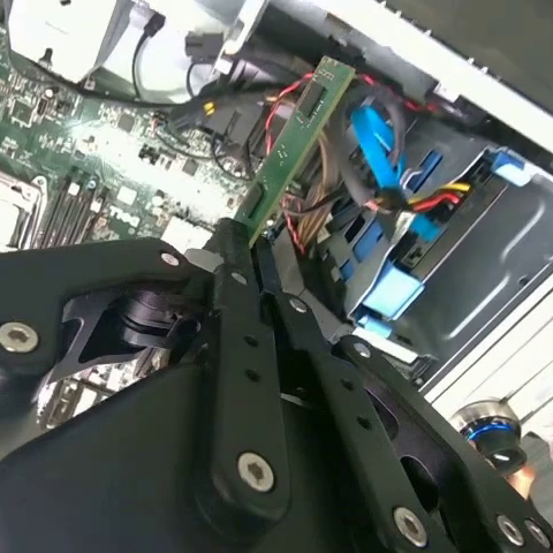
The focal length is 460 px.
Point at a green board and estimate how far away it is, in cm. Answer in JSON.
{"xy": [269, 181], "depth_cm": 15.8}
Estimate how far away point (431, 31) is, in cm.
17.7
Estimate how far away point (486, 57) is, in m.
0.18
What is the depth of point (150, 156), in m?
0.35
